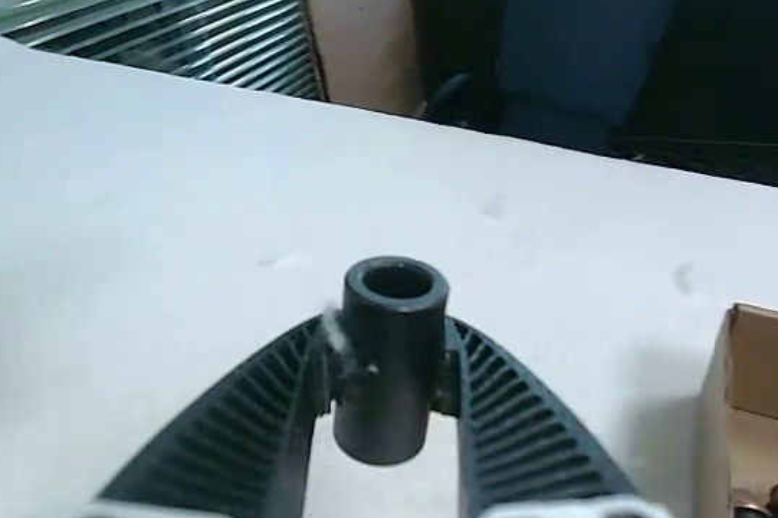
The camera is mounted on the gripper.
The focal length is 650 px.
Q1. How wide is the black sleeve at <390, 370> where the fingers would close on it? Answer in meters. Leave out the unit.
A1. 0.020

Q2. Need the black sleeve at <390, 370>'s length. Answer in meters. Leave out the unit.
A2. 0.041

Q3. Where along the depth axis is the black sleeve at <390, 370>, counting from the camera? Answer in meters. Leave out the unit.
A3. 0.119

